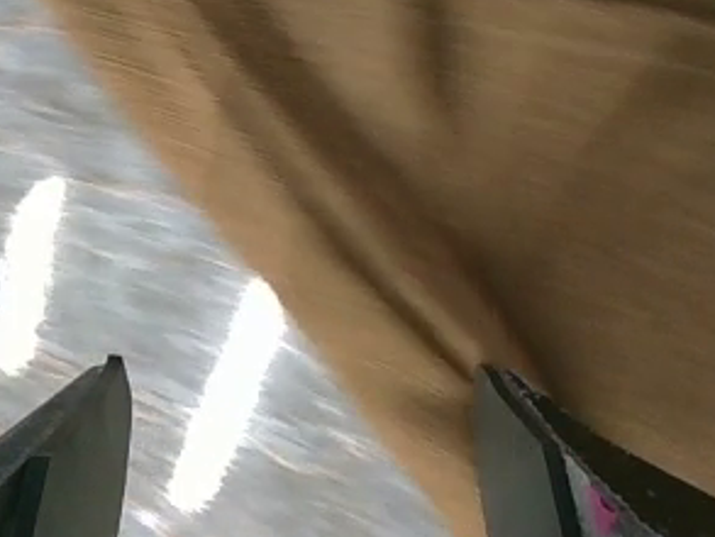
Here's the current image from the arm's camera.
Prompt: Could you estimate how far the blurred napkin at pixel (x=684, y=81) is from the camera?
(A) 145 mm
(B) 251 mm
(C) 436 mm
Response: (A)

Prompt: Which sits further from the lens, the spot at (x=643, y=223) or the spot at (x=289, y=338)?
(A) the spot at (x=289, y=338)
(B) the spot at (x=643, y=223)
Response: (A)

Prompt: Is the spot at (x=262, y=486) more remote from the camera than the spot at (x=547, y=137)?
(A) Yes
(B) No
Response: (A)

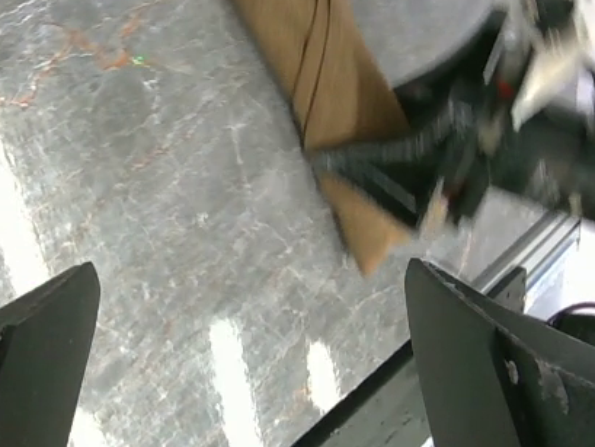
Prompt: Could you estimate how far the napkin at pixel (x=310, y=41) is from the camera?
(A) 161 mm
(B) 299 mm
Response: (B)

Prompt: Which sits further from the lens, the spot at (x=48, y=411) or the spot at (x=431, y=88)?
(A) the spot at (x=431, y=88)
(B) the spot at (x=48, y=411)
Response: (A)

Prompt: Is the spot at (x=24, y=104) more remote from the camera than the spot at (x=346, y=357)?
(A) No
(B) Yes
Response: (A)

